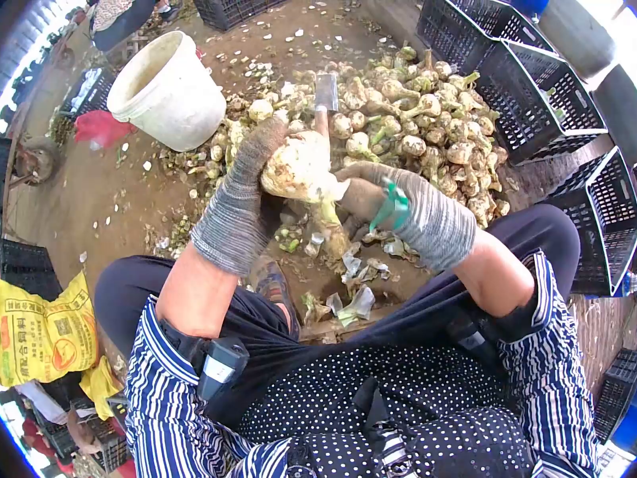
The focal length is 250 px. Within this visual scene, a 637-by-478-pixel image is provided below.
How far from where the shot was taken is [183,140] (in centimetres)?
63.9

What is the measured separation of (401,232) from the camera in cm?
17.7

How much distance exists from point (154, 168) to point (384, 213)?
87.6 centimetres

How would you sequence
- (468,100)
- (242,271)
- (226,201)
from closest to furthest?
(226,201), (242,271), (468,100)

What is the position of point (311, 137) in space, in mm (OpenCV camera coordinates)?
(-6, -75, 172)

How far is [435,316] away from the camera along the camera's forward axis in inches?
10.52

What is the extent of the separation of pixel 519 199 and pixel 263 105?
726mm

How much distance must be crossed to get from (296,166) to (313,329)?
508 mm

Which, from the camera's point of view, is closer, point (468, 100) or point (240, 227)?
point (240, 227)

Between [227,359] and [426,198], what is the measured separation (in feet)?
0.69

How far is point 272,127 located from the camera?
0.15m

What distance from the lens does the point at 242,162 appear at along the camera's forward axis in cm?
16.2

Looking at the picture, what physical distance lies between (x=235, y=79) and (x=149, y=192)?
509 mm

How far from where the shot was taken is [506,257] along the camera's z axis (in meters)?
0.17

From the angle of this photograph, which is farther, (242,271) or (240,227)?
(242,271)

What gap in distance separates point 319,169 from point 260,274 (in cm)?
47.1

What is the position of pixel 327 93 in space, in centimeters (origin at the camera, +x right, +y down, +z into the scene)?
(1.7, -34.2, 50.2)

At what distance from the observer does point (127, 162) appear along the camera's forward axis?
0.72 metres

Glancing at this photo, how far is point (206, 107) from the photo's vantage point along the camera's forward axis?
1.945ft

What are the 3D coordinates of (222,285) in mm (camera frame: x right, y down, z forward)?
(-89, 42, 211)

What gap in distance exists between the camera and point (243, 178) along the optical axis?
0.17m

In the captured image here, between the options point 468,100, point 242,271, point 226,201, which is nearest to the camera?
point 226,201
